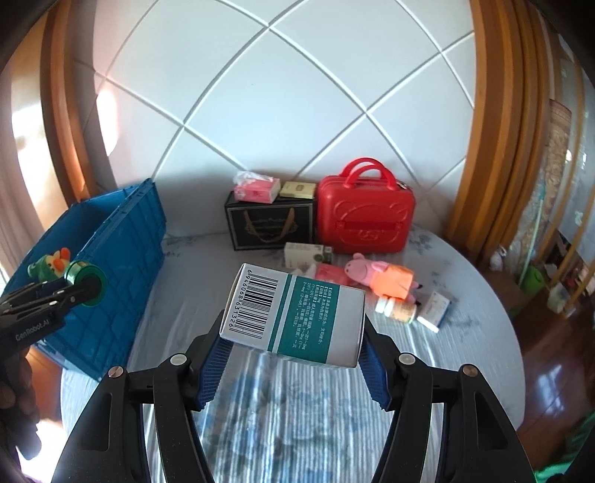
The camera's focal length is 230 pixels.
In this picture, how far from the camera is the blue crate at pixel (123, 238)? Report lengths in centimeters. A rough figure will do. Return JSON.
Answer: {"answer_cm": 45}
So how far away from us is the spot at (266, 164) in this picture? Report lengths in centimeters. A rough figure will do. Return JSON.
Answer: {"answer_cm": 72}
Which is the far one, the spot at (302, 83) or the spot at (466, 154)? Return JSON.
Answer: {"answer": "spot at (466, 154)"}
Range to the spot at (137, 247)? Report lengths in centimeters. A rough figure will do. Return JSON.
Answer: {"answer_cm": 50}
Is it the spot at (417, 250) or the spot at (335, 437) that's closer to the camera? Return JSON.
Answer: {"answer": "spot at (335, 437)"}
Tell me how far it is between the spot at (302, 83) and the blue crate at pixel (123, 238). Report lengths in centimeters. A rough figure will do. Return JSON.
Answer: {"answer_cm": 66}
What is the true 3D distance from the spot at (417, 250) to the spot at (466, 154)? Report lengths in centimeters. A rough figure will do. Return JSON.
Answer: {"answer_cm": 49}
